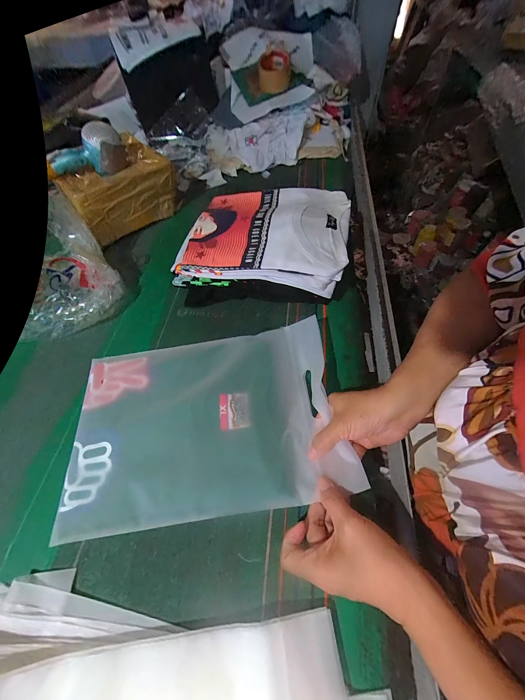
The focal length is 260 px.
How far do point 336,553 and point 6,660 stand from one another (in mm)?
321

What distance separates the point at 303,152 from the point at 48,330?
761 mm

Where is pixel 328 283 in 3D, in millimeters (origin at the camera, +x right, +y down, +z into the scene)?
(102, -104, 404)

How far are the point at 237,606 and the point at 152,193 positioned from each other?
70.7 cm

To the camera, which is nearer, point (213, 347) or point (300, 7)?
point (213, 347)

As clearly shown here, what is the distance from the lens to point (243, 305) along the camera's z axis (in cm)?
46.7

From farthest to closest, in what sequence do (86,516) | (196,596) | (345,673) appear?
(86,516) → (196,596) → (345,673)

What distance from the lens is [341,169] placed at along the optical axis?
0.77 meters

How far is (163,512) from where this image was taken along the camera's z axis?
0.982 ft

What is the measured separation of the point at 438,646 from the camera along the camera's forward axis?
0.605ft

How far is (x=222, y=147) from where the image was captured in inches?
29.20

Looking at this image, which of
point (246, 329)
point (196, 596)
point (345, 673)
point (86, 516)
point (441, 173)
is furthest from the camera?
point (441, 173)

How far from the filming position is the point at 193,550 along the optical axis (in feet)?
0.95

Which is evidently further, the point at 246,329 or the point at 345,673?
the point at 246,329

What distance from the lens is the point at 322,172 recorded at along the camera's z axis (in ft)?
2.53

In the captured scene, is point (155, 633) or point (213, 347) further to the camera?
point (213, 347)

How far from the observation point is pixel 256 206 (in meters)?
0.48

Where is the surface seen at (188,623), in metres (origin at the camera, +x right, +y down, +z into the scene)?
(-0.074, 0.276, 0.262)

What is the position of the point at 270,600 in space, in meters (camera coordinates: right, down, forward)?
(0.008, 0.256, 0.264)

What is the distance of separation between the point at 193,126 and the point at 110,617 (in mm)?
1090

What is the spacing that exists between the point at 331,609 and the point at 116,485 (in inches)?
10.58

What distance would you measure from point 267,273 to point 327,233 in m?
0.12

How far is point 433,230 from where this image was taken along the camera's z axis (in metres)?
1.58
